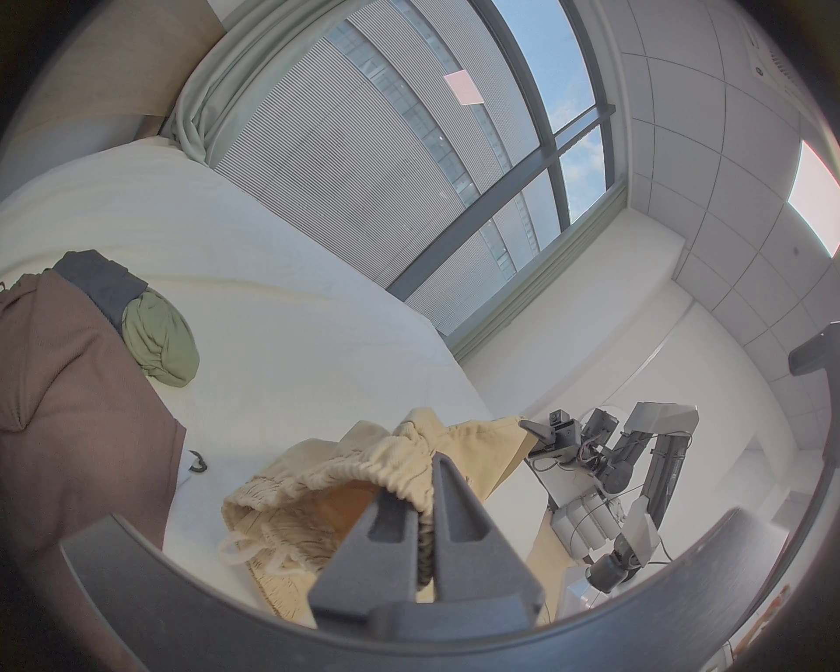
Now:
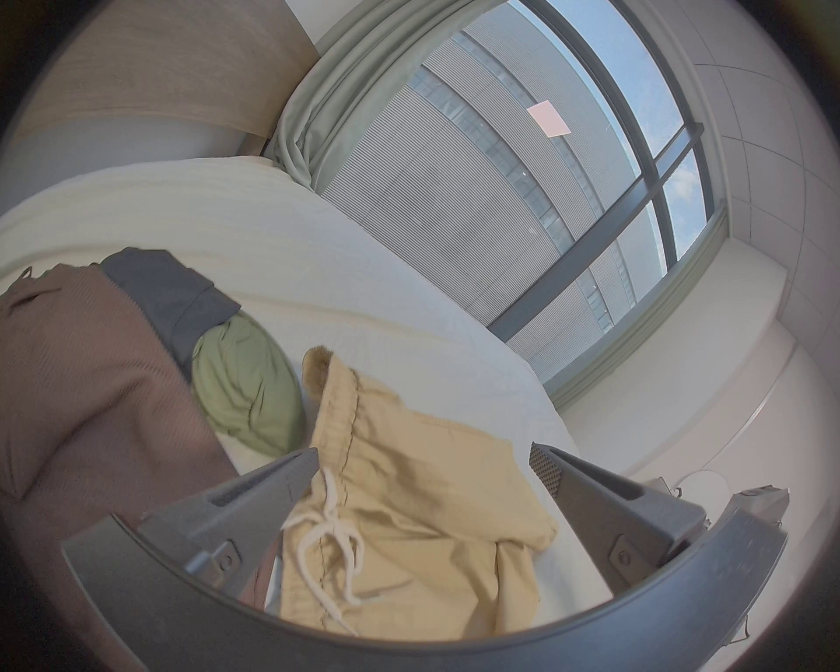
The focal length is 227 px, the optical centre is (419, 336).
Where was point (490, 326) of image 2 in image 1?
[392, 283]
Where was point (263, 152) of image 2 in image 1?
[160, 131]
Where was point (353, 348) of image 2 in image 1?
[237, 309]
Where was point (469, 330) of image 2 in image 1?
[362, 290]
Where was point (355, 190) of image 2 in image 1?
[248, 160]
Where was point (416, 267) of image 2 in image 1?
[311, 234]
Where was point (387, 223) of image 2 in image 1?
[281, 192]
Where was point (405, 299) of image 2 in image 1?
[291, 265]
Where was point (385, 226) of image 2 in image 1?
[279, 195]
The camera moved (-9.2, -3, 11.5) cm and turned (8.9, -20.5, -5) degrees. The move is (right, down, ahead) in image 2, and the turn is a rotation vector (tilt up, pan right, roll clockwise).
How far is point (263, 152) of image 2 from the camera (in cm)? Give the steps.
Match in image 1: (160, 131)
Lens distortion: too large to triangulate
Estimated depth ≈ 62.2 cm
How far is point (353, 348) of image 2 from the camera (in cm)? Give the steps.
Match in image 1: (237, 309)
Lens distortion: too large to triangulate
Estimated depth ≈ 33.8 cm
